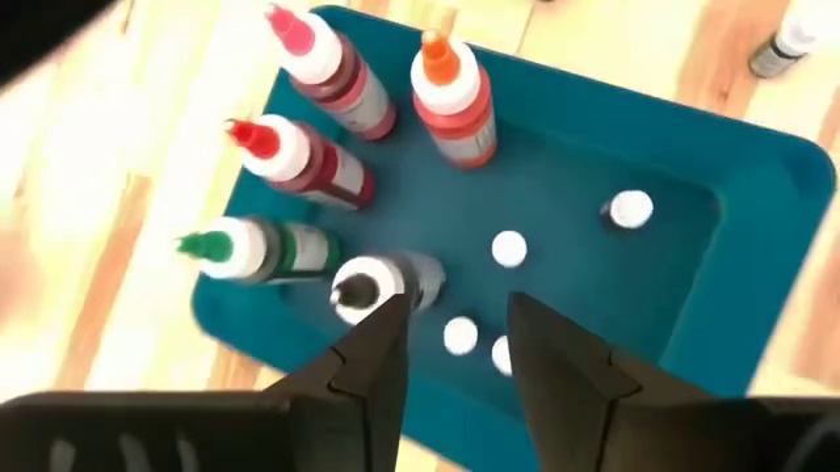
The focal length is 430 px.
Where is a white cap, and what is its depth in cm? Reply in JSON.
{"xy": [462, 329], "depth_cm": 22.1}
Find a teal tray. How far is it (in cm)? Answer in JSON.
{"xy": [675, 287], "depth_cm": 23.6}
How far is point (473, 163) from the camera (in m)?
0.250
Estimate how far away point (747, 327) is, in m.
0.177
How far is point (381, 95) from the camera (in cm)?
24.4
